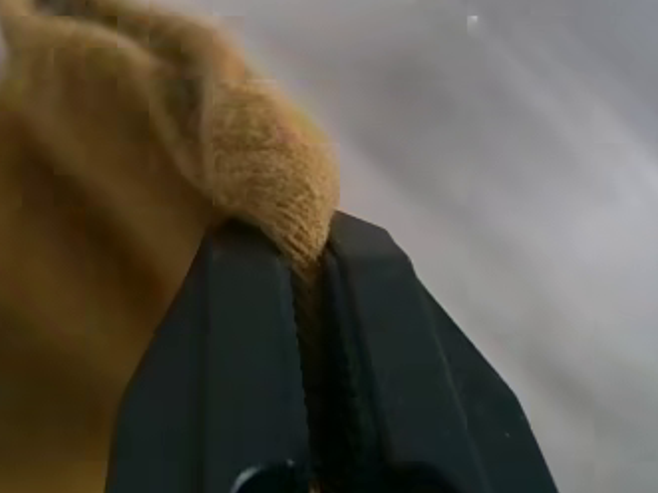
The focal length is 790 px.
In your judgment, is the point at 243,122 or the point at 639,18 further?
the point at 639,18

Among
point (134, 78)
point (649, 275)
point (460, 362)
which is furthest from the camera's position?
point (649, 275)

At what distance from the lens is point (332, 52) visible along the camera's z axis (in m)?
0.170

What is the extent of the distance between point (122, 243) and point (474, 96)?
0.375 feet

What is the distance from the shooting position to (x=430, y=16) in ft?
0.629

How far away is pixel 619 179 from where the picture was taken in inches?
8.66

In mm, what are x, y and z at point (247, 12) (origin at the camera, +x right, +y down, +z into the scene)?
(-17, -48, 158)

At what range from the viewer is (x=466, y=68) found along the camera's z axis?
0.195 meters

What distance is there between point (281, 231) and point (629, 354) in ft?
0.492

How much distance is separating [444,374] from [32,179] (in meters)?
0.068

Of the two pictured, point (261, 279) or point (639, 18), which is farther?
point (639, 18)

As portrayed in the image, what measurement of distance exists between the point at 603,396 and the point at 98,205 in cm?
13.7

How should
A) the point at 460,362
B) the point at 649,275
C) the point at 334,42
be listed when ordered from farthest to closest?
the point at 649,275
the point at 334,42
the point at 460,362

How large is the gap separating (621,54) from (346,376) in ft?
0.645

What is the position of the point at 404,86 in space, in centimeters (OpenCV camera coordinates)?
(1.7, -3.7, 18.1)

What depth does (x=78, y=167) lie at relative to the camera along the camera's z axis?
0.341ft

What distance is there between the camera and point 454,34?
195 millimetres

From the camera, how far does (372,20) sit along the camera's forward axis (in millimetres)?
180

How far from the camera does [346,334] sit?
7.2 centimetres

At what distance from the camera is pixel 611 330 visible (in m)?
0.203

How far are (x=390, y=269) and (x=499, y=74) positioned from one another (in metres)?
0.138

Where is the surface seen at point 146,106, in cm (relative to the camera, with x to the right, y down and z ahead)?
(-2.2, -1.7, 9.2)

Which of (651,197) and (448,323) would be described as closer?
(448,323)
